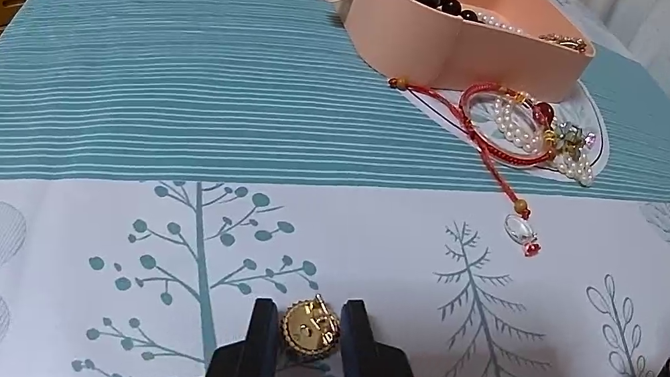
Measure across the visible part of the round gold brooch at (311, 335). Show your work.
True span ≈ 2.0 cm
Opposite edges: (302, 300), (318, 359)
Span in pixels = √((318 - 302)² + (359 - 300)²) = 61 px
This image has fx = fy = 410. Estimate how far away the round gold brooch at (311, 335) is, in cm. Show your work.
Depth = focal length × true span / span in pixels = 410 × 2.0 / 61 = 13.4 cm
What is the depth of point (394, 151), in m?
0.186
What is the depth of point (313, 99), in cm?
19.7
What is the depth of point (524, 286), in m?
0.156
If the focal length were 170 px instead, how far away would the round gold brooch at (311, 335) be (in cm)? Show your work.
Depth = focal length × true span / span in pixels = 170 × 2.0 / 61 = 5.6 cm
